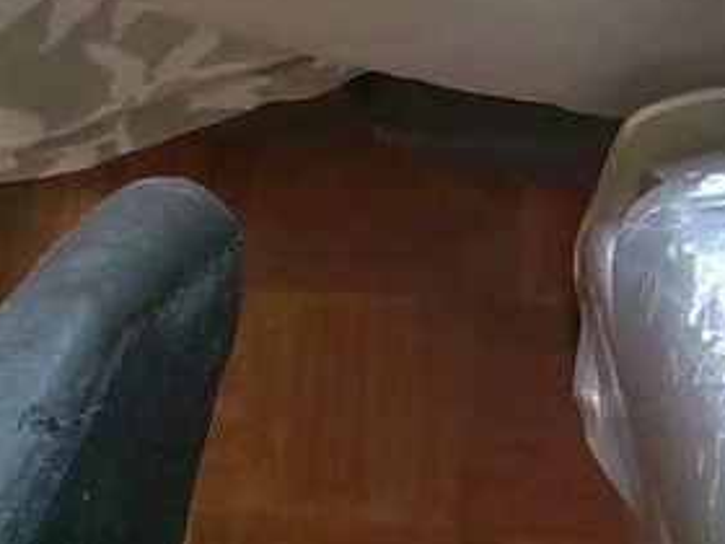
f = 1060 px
Measured point to point, the wooden floor at column 366, row 449 and the spot at pixel column 309, row 16 are 441 millimeters apart.
The camera is separated from the wooden floor at column 366, row 449 by 644 millimeters.
From the viewpoint of this photo, the spot at pixel column 301, row 400 is 649 millimeters away.
The direct distance between the spot at pixel column 454, row 268 and the spot at pixel column 684, row 22 works out to 409 millimeters.
